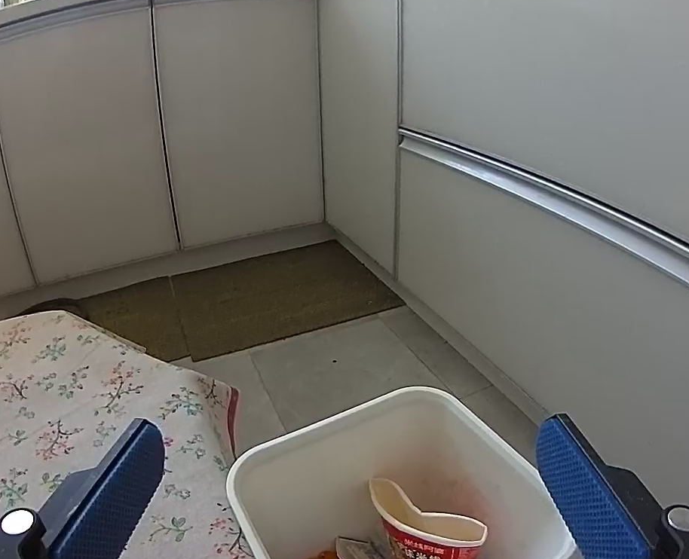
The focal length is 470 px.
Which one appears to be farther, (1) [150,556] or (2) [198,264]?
(2) [198,264]

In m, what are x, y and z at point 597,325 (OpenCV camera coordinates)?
(0.306, 0.053, 0.502)

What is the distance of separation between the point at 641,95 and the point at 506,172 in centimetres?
24.1

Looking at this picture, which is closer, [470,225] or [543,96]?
[543,96]

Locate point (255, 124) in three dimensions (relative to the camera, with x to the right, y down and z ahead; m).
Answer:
(-0.220, -0.382, 1.087)

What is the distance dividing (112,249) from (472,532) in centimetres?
104.0

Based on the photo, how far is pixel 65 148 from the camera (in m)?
0.904

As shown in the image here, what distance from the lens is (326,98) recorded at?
3.592ft

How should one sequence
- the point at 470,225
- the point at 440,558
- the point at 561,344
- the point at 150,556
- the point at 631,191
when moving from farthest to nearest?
the point at 470,225
the point at 561,344
the point at 631,191
the point at 440,558
the point at 150,556

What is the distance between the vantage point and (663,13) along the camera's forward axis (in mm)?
314

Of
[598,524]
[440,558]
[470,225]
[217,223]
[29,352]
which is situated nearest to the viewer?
[598,524]

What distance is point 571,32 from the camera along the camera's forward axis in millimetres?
429

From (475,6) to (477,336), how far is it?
52.0 centimetres

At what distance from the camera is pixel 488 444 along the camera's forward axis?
37.0cm

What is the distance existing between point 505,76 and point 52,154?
953 mm

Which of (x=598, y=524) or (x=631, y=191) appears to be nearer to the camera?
(x=598, y=524)

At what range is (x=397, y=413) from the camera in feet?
1.401

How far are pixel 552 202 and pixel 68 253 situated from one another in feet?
3.481

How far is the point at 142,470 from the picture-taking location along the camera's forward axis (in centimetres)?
8.9

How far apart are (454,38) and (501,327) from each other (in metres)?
0.448

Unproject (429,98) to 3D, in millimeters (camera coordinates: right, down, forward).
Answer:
(138, -299, 717)

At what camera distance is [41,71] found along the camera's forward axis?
80.2 centimetres

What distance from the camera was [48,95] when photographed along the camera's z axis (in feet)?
2.735
